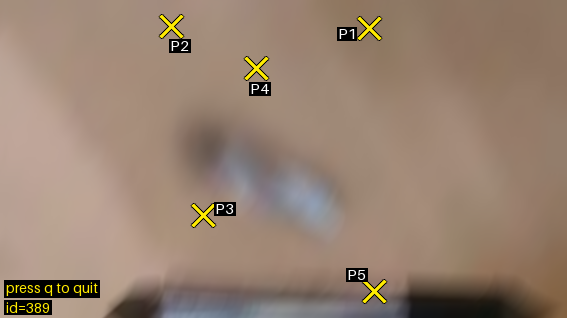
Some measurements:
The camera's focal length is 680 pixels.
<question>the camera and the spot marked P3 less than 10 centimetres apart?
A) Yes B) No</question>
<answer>B</answer>
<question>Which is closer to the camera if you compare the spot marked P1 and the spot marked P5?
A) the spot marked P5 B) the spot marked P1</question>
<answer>A</answer>
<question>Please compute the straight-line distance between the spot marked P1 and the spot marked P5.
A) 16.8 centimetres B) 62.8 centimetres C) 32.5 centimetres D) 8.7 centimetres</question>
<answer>D</answer>
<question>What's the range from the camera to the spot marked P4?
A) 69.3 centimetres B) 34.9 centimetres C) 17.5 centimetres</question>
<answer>C</answer>
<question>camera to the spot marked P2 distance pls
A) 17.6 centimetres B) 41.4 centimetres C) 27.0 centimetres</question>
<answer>A</answer>
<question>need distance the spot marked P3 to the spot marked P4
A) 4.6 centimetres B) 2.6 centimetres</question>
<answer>A</answer>
